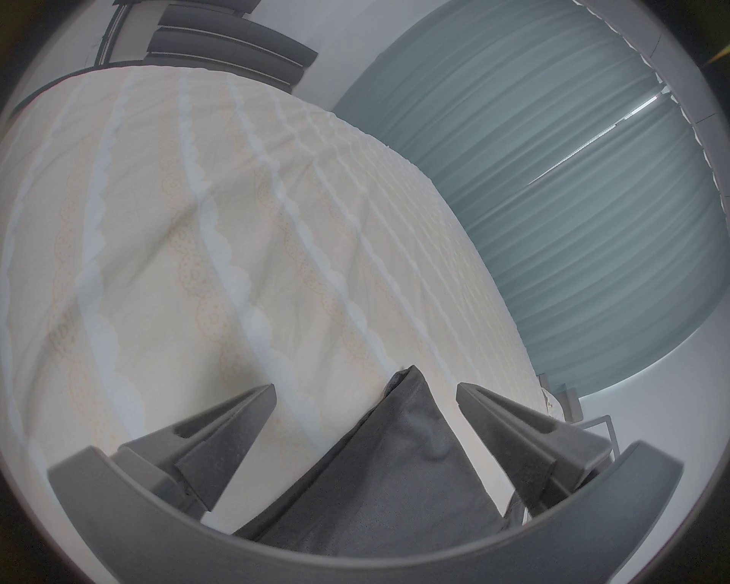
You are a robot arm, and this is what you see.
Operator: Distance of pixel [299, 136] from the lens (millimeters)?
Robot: Depth: 231 mm.
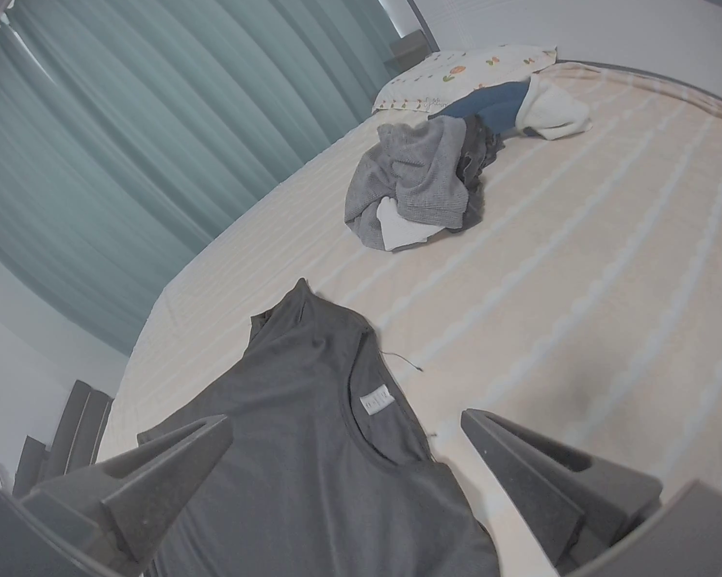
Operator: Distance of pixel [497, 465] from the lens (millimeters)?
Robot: Depth: 67 mm.
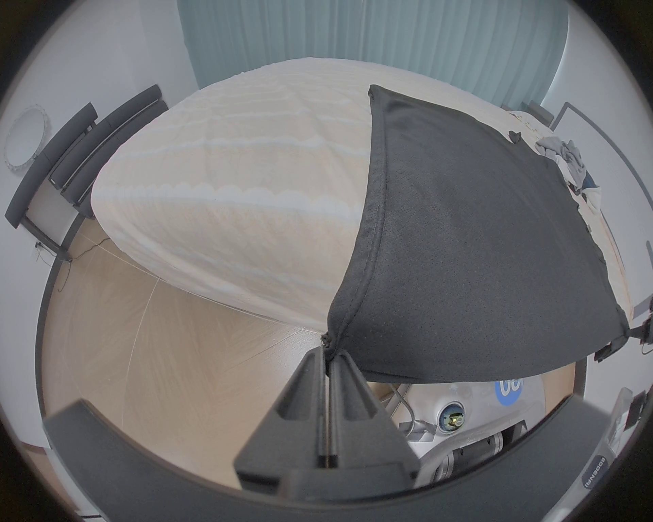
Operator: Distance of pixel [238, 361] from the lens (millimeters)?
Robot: Depth: 434 mm.
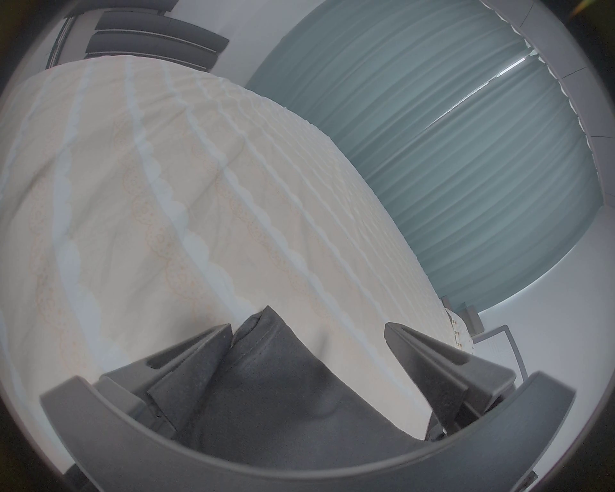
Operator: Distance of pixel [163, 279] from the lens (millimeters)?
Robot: Depth: 77 mm.
